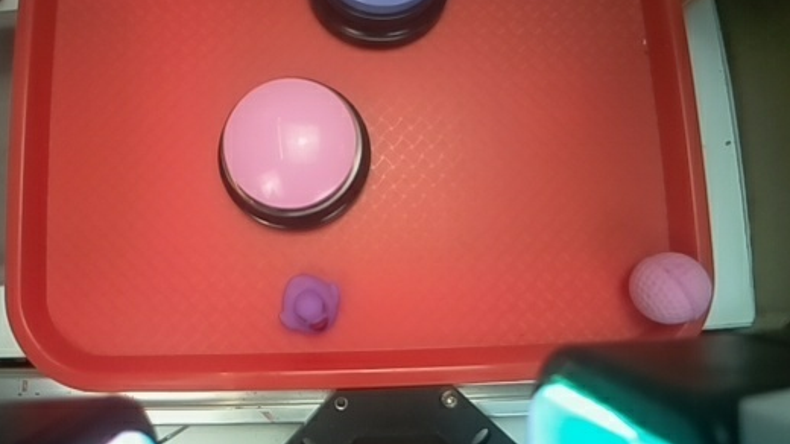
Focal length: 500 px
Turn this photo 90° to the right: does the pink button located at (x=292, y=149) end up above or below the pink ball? above
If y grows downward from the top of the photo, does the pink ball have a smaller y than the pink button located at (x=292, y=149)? no
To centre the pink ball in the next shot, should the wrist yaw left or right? right
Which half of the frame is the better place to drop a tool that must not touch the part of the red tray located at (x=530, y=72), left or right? left
